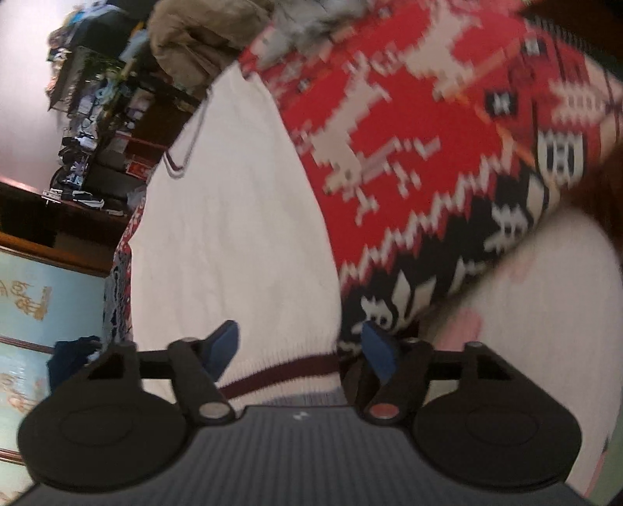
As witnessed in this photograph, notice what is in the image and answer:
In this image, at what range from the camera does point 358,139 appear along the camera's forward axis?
0.214 m

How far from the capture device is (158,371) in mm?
77

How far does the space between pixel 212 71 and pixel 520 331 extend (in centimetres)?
134.1

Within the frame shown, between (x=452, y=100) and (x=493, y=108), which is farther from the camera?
(x=452, y=100)

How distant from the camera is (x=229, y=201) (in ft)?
1.028

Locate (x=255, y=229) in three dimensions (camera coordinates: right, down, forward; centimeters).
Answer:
(-4.2, -2.5, 26.5)

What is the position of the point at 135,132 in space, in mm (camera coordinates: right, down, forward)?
(-1143, -850, 1623)

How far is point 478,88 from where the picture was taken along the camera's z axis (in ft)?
0.477

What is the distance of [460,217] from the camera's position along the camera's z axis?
0.478 feet

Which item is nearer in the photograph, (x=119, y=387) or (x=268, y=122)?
(x=119, y=387)

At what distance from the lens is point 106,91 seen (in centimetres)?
136.2

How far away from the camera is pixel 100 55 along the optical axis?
1.092m

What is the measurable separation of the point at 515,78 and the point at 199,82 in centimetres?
128.4

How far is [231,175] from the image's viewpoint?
32.7 cm

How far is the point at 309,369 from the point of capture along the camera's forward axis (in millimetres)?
189

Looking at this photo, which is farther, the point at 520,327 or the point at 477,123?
the point at 477,123

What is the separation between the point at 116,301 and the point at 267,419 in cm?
65.0

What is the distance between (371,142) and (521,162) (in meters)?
0.114

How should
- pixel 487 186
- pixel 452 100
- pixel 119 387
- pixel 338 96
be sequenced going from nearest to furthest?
pixel 119 387, pixel 487 186, pixel 452 100, pixel 338 96

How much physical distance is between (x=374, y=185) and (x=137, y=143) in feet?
6.751

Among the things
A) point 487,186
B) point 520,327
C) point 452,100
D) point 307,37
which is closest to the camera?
point 520,327

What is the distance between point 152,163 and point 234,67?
69.20 inches

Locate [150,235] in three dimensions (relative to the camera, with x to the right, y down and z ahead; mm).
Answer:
(-297, -41, 515)
